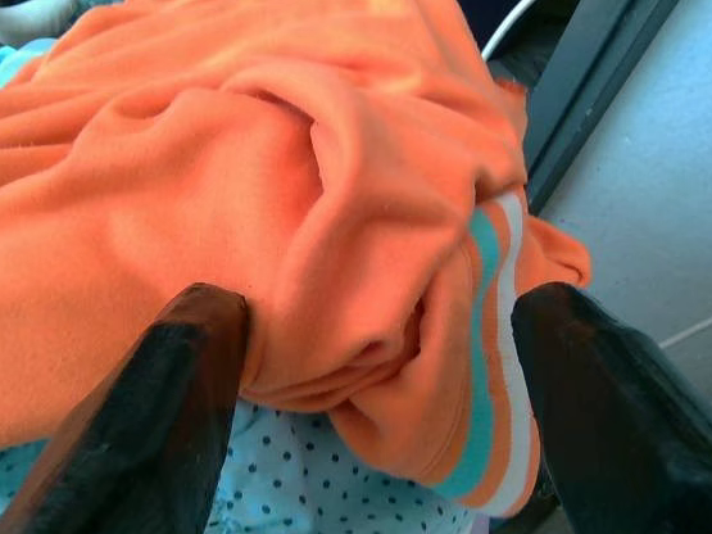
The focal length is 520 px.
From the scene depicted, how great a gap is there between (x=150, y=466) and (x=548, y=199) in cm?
76.1

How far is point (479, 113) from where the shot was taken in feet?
0.54

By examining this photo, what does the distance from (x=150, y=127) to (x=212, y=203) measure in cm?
2.9

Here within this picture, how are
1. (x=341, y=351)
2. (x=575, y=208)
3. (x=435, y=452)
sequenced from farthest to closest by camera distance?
1. (x=575, y=208)
2. (x=435, y=452)
3. (x=341, y=351)

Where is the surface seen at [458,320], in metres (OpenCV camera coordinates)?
(0.022, 0.012, 0.114)

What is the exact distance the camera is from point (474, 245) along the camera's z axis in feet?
0.43

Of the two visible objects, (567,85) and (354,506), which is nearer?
(354,506)

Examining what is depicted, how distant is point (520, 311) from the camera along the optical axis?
99 millimetres

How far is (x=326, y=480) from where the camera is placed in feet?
0.47

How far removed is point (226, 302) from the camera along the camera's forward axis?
9.0cm

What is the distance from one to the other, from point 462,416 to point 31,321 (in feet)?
0.31

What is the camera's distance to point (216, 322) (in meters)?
0.08

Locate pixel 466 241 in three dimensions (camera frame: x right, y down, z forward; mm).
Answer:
(26, -6, 124)

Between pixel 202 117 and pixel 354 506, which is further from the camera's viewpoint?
pixel 354 506

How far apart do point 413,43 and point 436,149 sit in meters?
0.06

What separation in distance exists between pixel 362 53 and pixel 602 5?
499mm

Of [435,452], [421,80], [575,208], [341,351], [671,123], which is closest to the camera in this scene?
[341,351]

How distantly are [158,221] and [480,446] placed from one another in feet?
0.31

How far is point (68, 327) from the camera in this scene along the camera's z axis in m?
0.09

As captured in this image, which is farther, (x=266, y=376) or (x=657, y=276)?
(x=657, y=276)

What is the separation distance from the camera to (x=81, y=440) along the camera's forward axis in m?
0.06

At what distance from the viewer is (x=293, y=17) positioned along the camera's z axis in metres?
0.18

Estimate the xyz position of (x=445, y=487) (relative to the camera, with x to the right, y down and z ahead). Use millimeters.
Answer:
(23, 57, 135)
